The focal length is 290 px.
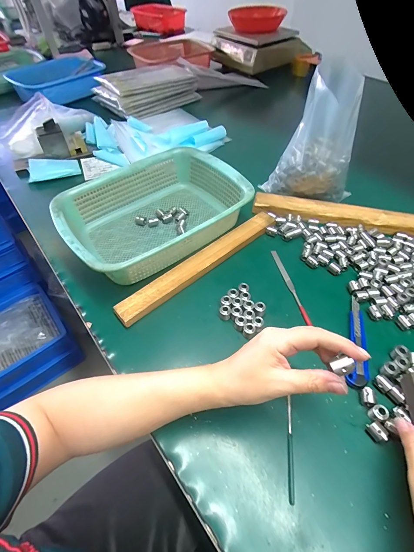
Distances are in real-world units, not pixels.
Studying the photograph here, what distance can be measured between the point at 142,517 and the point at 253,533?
5.48 inches

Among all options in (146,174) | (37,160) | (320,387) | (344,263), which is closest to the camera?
(320,387)

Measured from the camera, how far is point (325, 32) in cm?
162.5

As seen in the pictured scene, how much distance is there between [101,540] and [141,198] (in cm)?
50.2

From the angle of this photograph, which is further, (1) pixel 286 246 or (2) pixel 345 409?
(1) pixel 286 246

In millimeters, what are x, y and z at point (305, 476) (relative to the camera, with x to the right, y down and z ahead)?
(98, 200, 284)

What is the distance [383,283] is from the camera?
417 mm

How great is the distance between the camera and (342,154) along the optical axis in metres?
0.486

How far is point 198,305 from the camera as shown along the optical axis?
0.412m

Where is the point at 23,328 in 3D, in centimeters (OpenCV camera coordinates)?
(-62.3, 17.9, 96.8)

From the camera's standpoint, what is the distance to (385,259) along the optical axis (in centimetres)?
44.5

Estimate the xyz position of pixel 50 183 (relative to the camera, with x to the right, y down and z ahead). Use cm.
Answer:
(-33.6, -19.9, 61.1)

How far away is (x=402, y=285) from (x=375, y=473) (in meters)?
0.252

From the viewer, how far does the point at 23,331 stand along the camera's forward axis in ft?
3.136

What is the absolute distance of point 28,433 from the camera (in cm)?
26.7

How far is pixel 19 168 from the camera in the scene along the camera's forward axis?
0.630 m

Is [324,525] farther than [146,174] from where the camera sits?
No

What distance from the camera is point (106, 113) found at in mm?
887

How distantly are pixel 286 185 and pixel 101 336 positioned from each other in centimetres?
41.8

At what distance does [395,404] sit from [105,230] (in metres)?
0.492

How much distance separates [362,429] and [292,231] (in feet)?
1.008

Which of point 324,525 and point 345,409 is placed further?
point 345,409

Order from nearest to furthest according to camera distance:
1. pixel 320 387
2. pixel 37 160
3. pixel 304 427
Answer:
1. pixel 320 387
2. pixel 304 427
3. pixel 37 160
